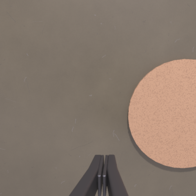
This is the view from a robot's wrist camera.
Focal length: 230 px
1. Measured only along the gripper's pointing direction, how far away from the fingertips is the coaster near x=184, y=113?
3.9 cm
2. Please state the horizontal and vertical adjustment that aligns the gripper's axis with the coaster.
right by 6.2 cm, up by 2.5 cm
